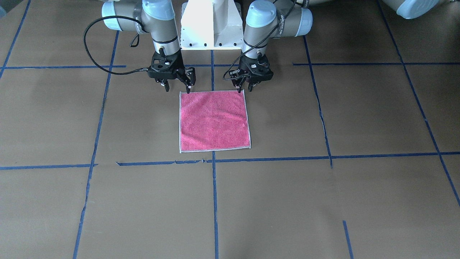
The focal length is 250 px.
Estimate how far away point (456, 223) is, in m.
0.783
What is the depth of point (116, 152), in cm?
83.4
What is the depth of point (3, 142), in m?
0.822
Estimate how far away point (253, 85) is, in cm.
94.1
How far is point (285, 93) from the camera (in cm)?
96.2
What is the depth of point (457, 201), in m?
0.811
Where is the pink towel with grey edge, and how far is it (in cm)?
(210, 120), 88.8 cm
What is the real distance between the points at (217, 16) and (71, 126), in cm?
66.5
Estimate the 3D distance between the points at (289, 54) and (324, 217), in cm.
64.5
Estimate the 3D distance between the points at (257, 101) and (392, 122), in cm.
50.6
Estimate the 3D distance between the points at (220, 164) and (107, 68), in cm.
58.2
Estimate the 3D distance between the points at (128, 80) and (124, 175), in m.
0.373
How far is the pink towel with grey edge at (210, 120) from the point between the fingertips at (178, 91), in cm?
15.8
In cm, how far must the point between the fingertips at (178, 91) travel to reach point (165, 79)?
7.6
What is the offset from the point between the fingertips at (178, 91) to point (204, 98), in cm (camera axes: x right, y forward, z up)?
9.1, 2.0, -2.3
